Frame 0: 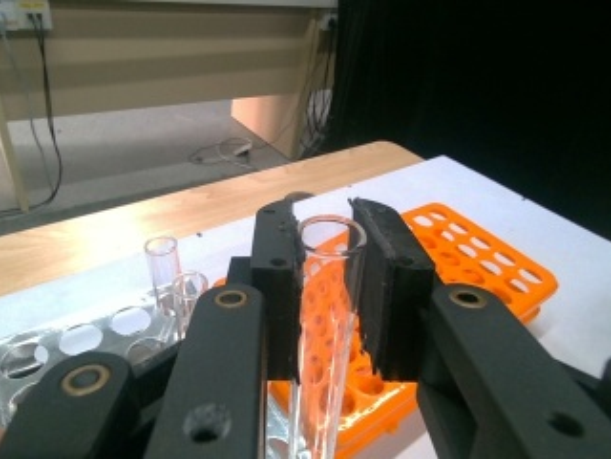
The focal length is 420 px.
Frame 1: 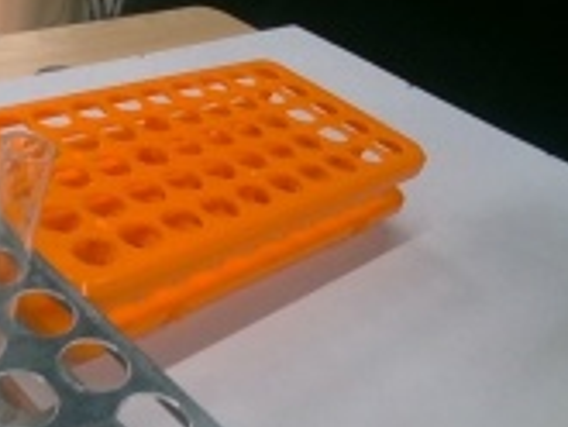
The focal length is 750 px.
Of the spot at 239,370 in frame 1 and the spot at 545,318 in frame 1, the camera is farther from the spot at 545,318 in frame 1.
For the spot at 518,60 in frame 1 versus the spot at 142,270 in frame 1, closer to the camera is the spot at 142,270 in frame 1.
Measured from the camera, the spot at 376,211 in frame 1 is 412 mm away.
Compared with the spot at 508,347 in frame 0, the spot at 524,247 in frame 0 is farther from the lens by 387 mm.
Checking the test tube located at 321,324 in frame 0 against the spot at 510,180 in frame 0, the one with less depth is the test tube located at 321,324 in frame 0.
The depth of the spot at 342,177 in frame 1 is 373 mm.
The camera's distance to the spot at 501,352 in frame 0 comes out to 63 mm.
